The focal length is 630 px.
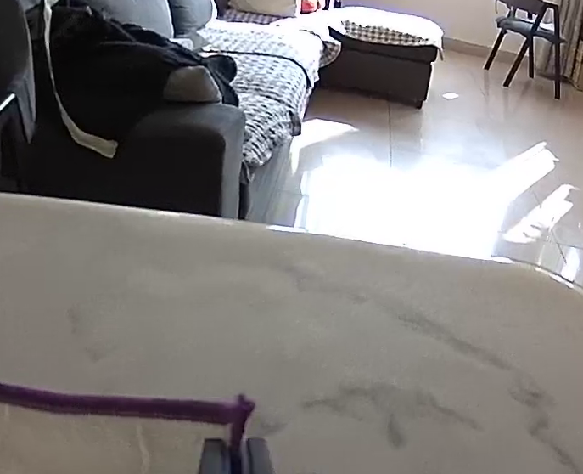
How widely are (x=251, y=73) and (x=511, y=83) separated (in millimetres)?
2665

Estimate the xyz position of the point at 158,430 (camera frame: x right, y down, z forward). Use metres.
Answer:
(-0.052, 0.076, 0.239)

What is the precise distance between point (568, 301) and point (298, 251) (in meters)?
0.166

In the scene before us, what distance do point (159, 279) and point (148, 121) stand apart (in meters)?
0.842

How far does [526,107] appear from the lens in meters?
3.641

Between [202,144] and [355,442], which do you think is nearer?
[355,442]

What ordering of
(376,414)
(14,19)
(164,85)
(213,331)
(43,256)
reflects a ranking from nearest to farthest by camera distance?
(376,414) → (213,331) → (43,256) → (14,19) → (164,85)

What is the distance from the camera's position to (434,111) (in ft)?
10.787

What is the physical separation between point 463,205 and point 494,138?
35.17 inches

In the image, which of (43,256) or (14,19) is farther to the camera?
(14,19)

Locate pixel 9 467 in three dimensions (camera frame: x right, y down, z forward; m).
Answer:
(-0.106, 0.086, 0.211)

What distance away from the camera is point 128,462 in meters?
0.222

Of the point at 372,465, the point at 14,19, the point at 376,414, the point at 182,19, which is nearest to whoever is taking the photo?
the point at 372,465

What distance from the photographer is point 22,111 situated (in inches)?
36.72

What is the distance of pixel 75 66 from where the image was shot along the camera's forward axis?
3.799 ft

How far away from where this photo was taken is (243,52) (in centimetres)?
226.9

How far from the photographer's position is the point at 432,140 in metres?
2.895

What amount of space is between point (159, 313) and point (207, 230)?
0.084m

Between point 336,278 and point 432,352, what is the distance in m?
0.073

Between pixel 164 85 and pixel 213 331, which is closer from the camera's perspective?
pixel 213 331

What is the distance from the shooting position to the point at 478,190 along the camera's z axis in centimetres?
246.6

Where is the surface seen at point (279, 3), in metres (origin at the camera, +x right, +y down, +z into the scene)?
(-0.045, -1.168, 3.025)

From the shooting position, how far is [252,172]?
54.92 inches
